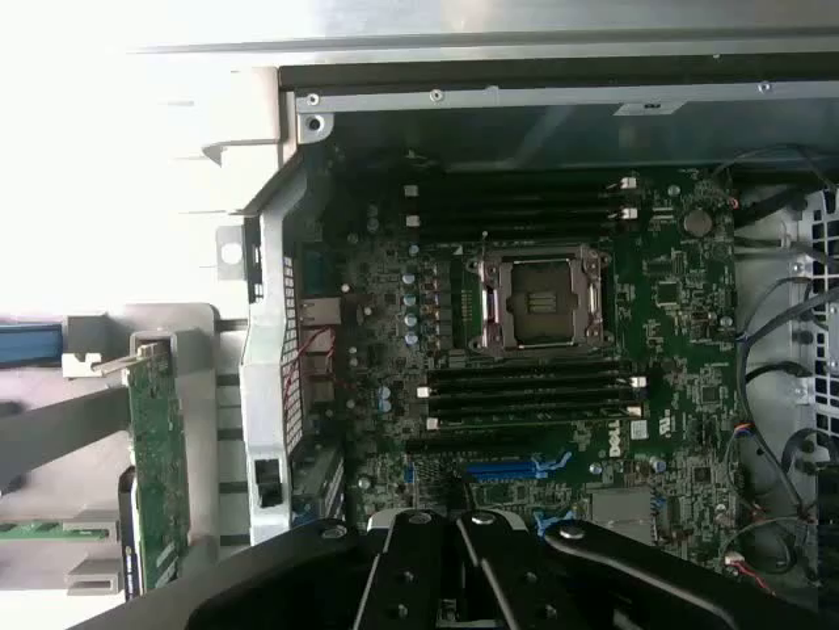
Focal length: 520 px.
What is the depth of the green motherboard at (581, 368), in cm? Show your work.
True span ≈ 29.3 cm
Opposite edges: (320, 372), (733, 367)
Span in pixels = √((733 − 320)² + (372 − 367)²) = 413 px
Depth = focal length × true span ÷ span in pixels = 520 × 29.3 ÷ 413 = 36.9 cm
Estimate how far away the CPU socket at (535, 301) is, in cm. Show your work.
True span ≈ 8.4 cm
Opposite edges: (481, 303), (600, 299)
Span in pixels = √((600 − 481)² + (303 − 299)²) = 119 px
Depth = focal length × true span ÷ span in pixels = 520 × 8.4 ÷ 119 = 36.7 cm
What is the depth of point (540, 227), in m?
0.360
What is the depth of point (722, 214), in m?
0.365
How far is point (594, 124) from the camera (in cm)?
27.0
